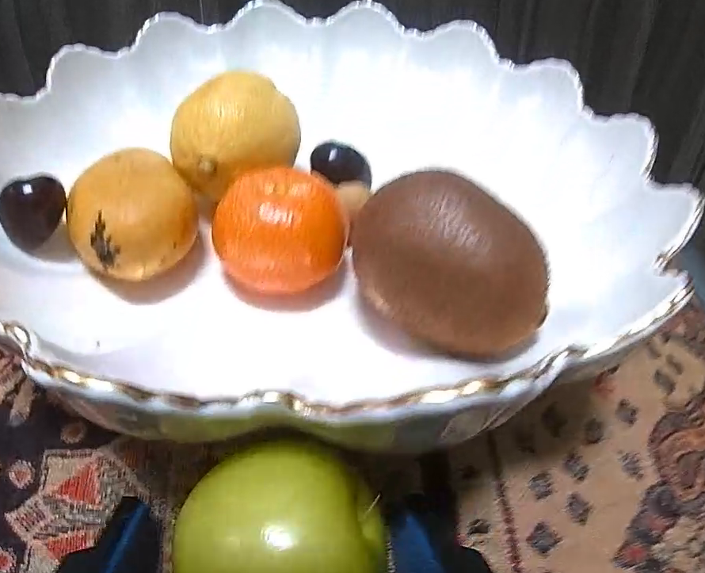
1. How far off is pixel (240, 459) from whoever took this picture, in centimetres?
9.0cm.
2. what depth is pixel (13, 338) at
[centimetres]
8.5cm.
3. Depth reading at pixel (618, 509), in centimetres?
12.6cm.
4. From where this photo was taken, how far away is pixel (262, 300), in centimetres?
16.5cm.
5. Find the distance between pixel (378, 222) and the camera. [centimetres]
14.0cm.
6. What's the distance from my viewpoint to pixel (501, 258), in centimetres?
12.8cm.
